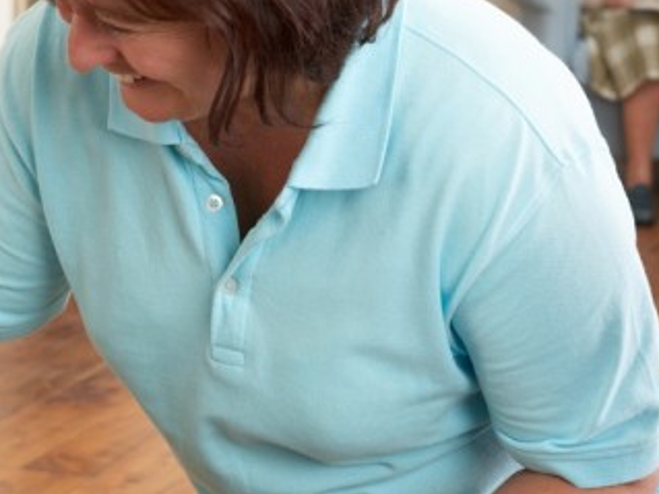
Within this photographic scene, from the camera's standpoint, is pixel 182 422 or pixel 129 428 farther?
pixel 129 428

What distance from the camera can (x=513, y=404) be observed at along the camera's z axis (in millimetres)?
1668

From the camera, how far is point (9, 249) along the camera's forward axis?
73.5 inches

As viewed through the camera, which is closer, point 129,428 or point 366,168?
point 366,168

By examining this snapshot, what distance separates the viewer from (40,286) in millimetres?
1909

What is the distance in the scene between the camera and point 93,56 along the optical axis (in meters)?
1.54

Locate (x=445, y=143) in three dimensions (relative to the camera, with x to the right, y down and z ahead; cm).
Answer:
(9, -8, 163)

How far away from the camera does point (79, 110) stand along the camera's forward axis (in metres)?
1.77

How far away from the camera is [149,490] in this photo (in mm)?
4241

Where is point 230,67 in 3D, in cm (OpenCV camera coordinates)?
(-7, -13, 153)

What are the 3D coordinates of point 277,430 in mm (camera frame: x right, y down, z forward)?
(-42, 149, 1709)

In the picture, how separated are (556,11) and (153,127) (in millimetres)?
5708

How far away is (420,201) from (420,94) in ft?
0.28

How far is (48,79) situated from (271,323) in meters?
0.30

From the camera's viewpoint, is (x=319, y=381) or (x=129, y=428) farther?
(x=129, y=428)

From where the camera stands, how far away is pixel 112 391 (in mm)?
4945

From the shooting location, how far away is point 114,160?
5.75 ft

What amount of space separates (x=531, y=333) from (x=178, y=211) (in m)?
0.31

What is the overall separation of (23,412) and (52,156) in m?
3.03

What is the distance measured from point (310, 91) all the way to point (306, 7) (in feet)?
0.48

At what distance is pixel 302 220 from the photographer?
5.46 feet
